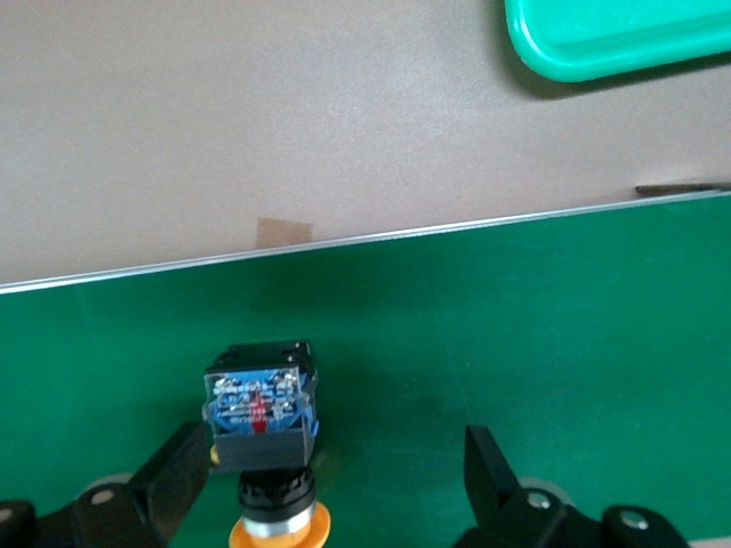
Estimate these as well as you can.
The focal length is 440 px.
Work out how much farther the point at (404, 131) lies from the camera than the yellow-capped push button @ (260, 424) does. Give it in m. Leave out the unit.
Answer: 0.079
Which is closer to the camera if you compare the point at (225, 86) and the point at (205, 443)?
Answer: point at (205, 443)
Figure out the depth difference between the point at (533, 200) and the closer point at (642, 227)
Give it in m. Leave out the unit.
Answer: 0.067
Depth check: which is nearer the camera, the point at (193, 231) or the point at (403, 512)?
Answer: point at (403, 512)
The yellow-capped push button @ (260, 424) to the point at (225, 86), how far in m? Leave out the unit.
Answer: 0.169
